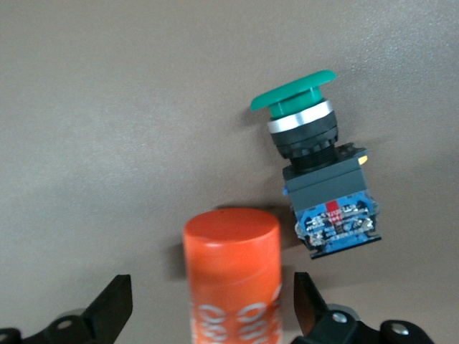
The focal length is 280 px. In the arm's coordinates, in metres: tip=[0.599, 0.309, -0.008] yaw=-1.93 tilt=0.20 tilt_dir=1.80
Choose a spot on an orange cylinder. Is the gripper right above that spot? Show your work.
Orange cylinder: at (232, 243)
Where the gripper would land: (214, 280)
Offset right in the image ~ 0.017 m
Offset up in the image ~ 0.042 m
Image right, in the arm's axes = (cos(yaw), sin(yaw)) = (cos(-1.93), sin(-1.93)) = (-0.352, -0.936)
Image up, in the arm's axes = (-sin(yaw), cos(yaw)) = (0.936, -0.352)
Move = offset right * image right + offset up * image up = 0.017 * (-0.352, -0.936) + 0.042 * (0.936, -0.352) = (0.033, -0.031) m
Goal = tip + move = (0.599, 0.309) + (0.033, -0.031) = (0.632, 0.278) m
Distance to move = sqrt(0.033**2 + (-0.031)**2) = 0.045 m
Lined up (within 0.02 m)? 0.045 >= 0.02, so no
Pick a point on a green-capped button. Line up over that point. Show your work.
Green-capped button: at (300, 94)
Where the gripper would land: (214, 280)
Offset right in the image ~ 0.045 m
Offset up in the image ~ 0.102 m
Image right, in the arm's axes = (cos(yaw), sin(yaw)) = (cos(-1.93), sin(-1.93)) = (-0.352, -0.936)
Image up, in the arm's axes = (-sin(yaw), cos(yaw)) = (0.936, -0.352)
Move = offset right * image right + offset up * image up = 0.045 * (-0.352, -0.936) + 0.102 * (0.936, -0.352) = (0.080, -0.078) m
Goal = tip + move = (0.599, 0.309) + (0.080, -0.078) = (0.679, 0.231) m
Distance to move = sqrt(0.080**2 + (-0.078)**2) = 0.112 m
Lined up before the move (within 0.02 m)? 0.112 >= 0.02, so no
